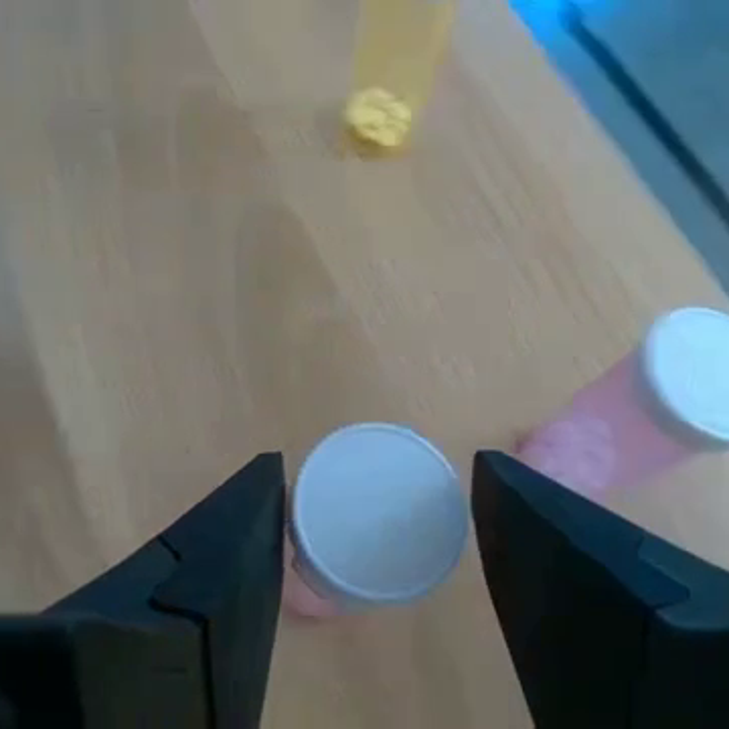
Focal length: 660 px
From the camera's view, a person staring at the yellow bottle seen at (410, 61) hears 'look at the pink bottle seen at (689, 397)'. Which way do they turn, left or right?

right

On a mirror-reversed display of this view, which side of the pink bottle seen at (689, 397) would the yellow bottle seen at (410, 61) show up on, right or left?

right

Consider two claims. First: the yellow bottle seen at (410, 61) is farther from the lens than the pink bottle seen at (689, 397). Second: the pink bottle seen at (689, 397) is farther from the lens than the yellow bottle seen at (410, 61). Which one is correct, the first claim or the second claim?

the first claim

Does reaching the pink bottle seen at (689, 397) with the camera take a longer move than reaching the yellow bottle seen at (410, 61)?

no

